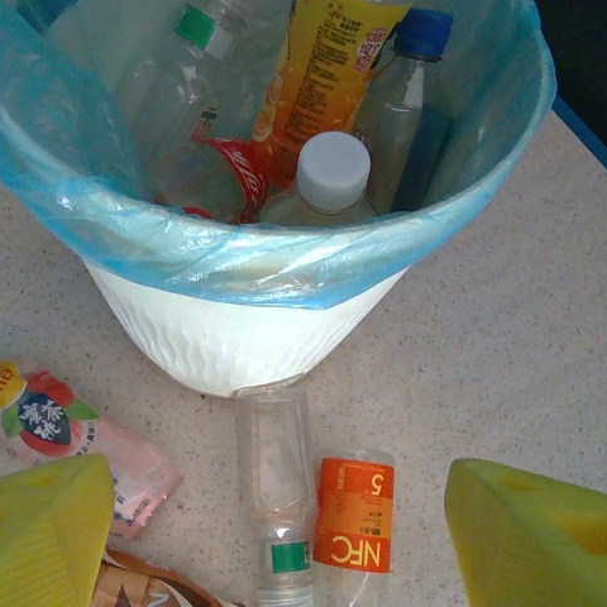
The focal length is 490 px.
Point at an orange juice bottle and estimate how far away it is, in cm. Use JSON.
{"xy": [337, 37], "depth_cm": 24.9}
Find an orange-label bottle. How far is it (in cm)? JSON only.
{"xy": [355, 490], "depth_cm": 36.7}
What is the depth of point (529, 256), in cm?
55.7
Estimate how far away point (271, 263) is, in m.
0.181
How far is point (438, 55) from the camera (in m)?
0.268
